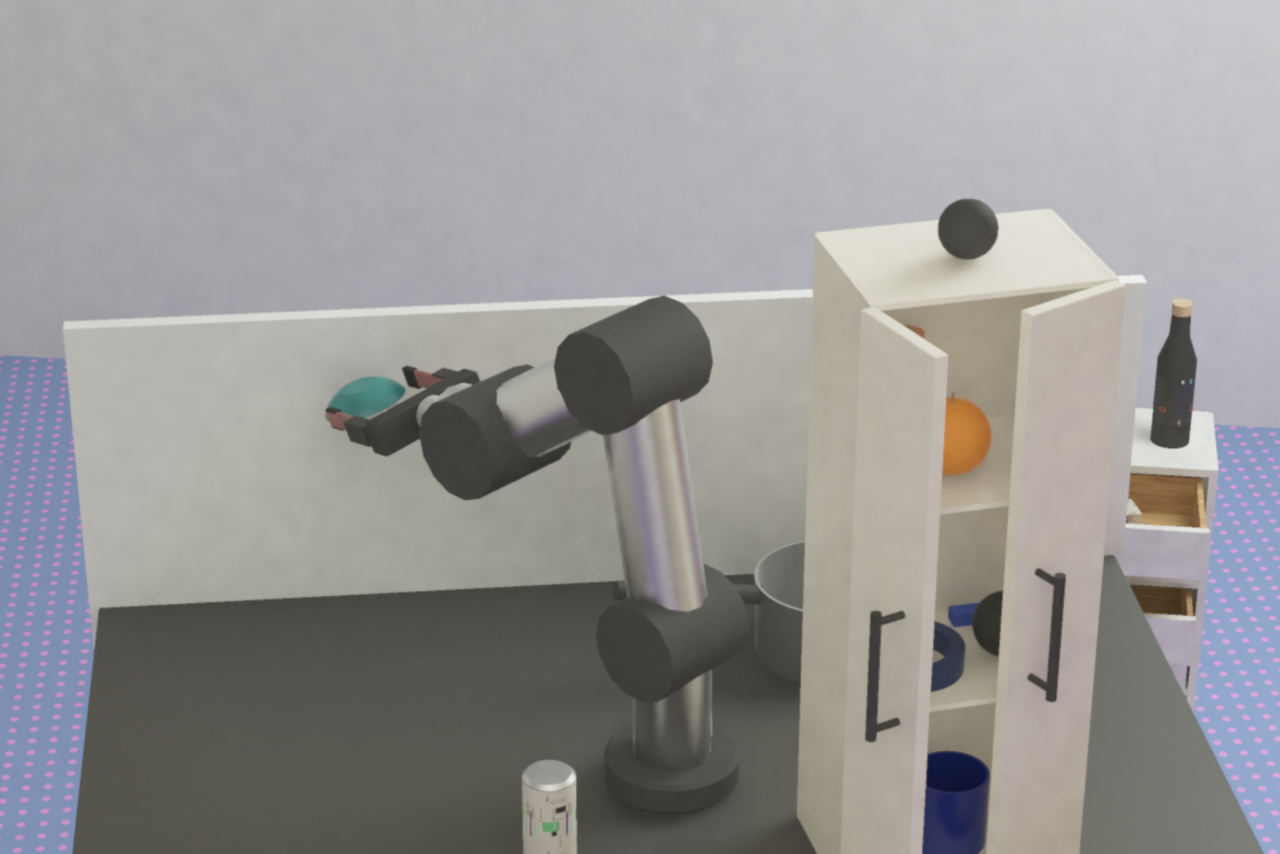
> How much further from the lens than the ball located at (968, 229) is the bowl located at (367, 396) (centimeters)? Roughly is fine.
58 cm.
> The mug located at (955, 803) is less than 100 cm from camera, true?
No.
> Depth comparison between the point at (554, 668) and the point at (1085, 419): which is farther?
The point at (554, 668).
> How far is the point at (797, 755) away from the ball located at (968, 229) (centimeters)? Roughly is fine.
74 cm.
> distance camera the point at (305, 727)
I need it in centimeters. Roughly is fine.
327 cm.
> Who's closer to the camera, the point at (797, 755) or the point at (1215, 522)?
The point at (797, 755).
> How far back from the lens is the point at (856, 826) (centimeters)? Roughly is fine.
290 cm.
